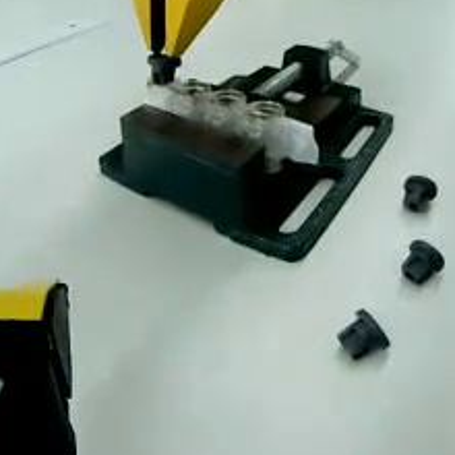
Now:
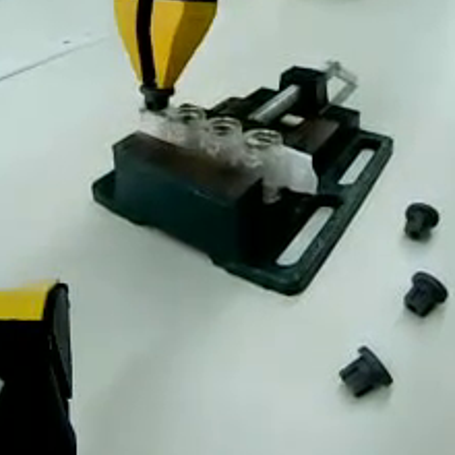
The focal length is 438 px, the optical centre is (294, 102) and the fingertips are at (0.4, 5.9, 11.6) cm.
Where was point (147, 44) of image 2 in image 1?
[161, 14]
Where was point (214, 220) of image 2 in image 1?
[217, 188]
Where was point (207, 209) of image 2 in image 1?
[212, 178]
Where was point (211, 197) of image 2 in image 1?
[216, 166]
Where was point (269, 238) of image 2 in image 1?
[272, 207]
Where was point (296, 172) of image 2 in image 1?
[298, 143]
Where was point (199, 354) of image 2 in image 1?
[202, 319]
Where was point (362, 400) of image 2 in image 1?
[360, 363]
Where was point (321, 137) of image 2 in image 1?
[323, 112]
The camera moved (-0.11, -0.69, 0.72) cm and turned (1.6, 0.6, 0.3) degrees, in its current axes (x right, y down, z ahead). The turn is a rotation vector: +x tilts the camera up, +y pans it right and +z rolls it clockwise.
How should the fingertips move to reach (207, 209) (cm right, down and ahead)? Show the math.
Same point in image 1: (212, 178)
Lens distortion: too large to triangulate
Depth: about 18.4 cm
Right of the camera: about -3.8 cm
Down from the camera: about 4.7 cm
From the fingertips = (right, down, depth) - fingertips = (-3.8, 4.7, 18.4) - (0.4, 5.9, 11.6) = (-4.2, -1.2, 6.8) cm
Between the fingers? no
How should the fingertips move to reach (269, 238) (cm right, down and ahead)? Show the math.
Same point in image 1: (272, 207)
Lens distortion: too large to triangulate
Depth: about 20.0 cm
Right of the camera: about -1.2 cm
Down from the camera: about 6.4 cm
From the fingertips = (right, down, depth) - fingertips = (-1.2, 6.4, 20.0) - (0.4, 5.9, 11.6) = (-1.6, 0.5, 8.4) cm
Between the fingers? no
